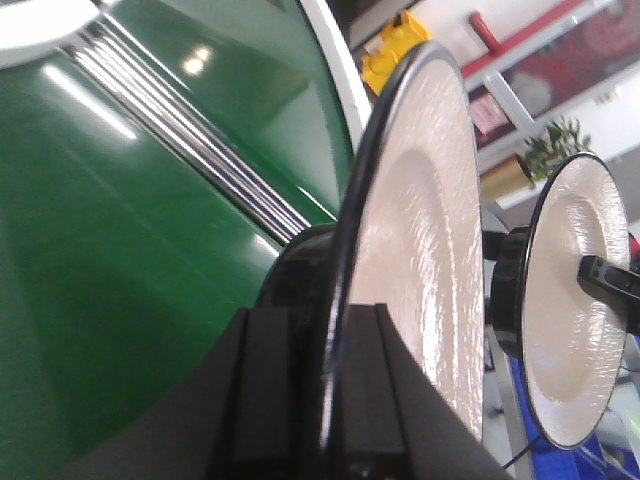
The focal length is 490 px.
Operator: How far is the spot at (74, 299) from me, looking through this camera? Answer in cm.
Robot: 40.0 cm
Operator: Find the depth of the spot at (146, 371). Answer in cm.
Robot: 41.5 cm
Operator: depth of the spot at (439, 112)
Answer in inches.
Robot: 7.0 in
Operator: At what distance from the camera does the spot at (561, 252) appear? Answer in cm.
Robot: 39.7 cm
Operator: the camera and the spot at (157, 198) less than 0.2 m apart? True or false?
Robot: False
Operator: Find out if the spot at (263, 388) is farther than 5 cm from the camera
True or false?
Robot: True
